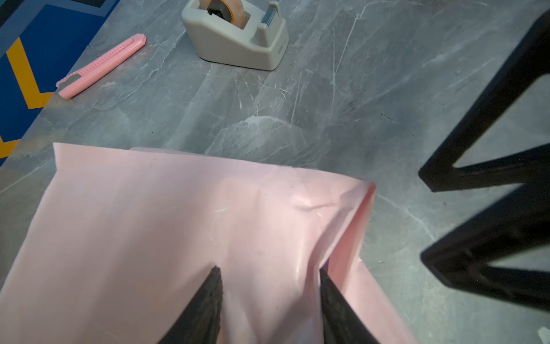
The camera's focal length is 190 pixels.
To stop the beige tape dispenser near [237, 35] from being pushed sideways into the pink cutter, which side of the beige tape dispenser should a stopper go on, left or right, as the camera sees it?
left

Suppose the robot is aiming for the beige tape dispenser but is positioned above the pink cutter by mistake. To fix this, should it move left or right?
right

